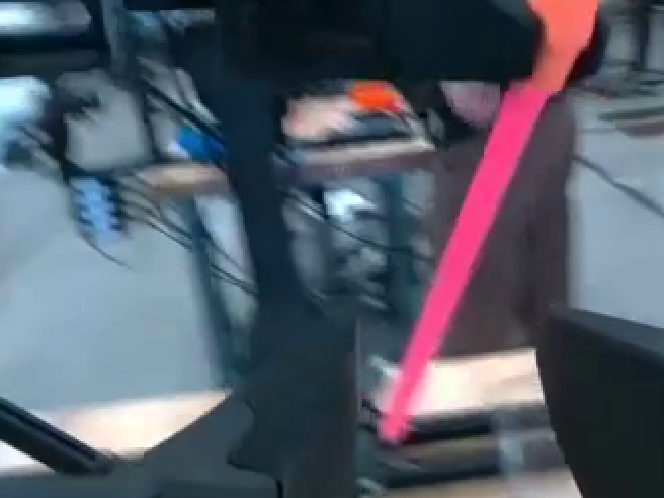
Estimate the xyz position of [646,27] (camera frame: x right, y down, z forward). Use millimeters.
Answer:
(2600, -1830, 5083)

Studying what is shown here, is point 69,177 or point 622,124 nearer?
point 69,177

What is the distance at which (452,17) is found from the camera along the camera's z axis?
0.123 m

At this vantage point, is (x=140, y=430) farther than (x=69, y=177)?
No

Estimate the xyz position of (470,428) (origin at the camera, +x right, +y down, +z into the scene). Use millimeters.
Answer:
(130, 165, 602)

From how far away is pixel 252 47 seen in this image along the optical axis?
6.17 inches

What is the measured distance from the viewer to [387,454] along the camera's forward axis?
0.587m

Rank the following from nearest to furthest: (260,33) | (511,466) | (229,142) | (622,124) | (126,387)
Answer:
(260,33) < (229,142) < (511,466) < (126,387) < (622,124)

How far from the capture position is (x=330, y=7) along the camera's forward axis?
5.80 inches

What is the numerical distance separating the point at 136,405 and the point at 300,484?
2.395 feet

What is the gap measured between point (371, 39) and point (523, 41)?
3.7cm

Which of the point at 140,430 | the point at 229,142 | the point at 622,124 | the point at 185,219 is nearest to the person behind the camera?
the point at 229,142

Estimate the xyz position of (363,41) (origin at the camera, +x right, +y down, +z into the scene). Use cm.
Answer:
(0.7, -4.5, 14.1)

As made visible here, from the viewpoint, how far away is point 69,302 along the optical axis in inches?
127.19

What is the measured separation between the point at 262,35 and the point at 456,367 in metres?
0.612

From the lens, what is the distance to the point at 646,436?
7.4cm

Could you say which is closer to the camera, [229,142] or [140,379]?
[229,142]

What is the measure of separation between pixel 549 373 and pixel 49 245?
13.858 feet

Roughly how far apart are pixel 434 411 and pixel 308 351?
57.0 centimetres

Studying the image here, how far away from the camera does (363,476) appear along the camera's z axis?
0.561 metres

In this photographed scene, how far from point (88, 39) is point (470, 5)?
9.4 cm

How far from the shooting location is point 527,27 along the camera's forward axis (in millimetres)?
112

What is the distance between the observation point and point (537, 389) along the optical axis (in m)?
0.651
